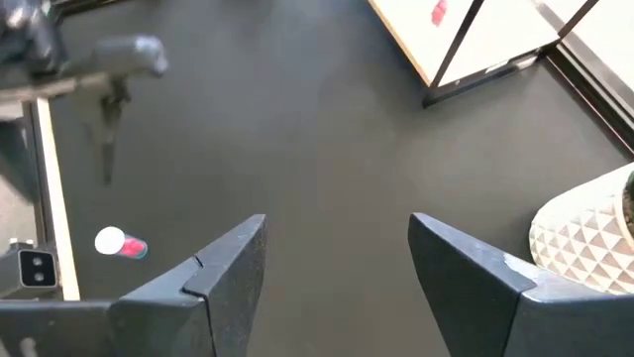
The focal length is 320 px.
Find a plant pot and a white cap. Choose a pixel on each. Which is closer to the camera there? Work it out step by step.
Plant pot: pixel (580, 234), depth ≈ 29.9 cm
White cap: pixel (111, 237), depth ≈ 33.0 cm
Compare the depths: 29.9 < 33.0
Closer: plant pot
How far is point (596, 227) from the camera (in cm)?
28.2
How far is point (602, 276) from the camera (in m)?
0.287
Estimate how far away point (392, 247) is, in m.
0.380
